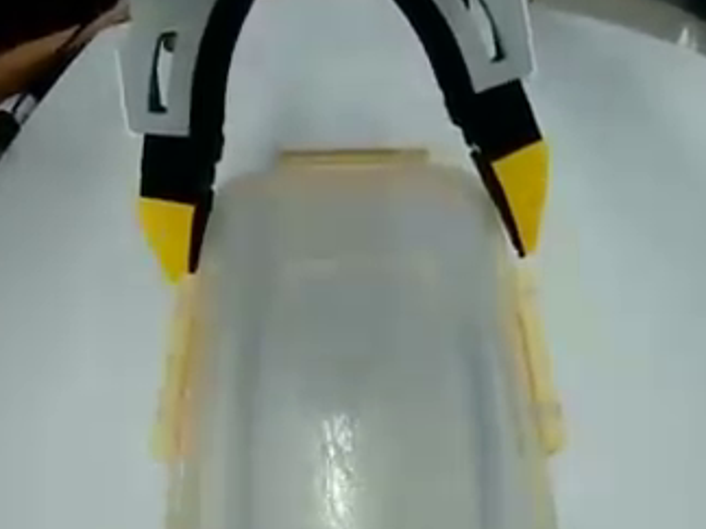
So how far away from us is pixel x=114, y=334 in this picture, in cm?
21.7 centimetres
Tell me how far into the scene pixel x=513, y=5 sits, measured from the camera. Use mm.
117 millimetres
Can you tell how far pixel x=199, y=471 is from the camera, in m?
0.124 metres
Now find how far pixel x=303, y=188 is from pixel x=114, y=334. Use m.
0.129 metres
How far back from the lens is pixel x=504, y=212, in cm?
15.1 centimetres
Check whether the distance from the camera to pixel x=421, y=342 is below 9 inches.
Yes
